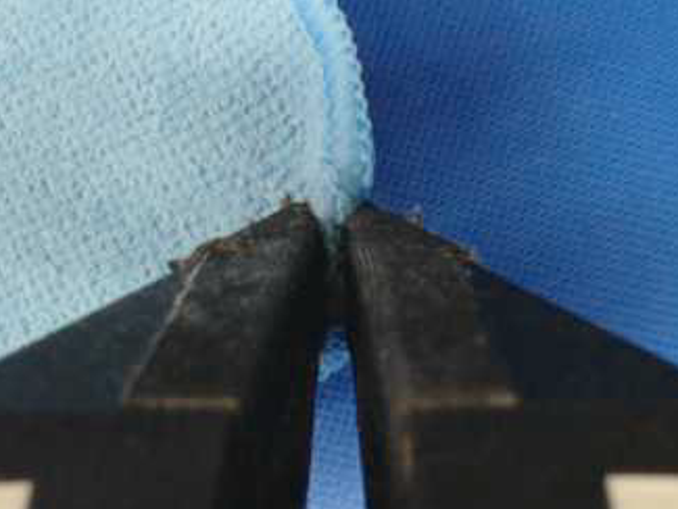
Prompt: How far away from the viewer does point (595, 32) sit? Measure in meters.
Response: About 0.196 m from the camera.

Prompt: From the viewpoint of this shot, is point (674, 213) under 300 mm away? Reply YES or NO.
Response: YES

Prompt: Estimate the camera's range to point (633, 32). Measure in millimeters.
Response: Looks like 196 mm.

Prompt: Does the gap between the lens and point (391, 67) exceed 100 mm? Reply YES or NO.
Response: YES

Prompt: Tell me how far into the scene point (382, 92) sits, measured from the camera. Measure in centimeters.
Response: Estimated at 19.2 cm.

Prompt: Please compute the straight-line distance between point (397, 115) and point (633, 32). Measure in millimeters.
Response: About 37 mm apart.

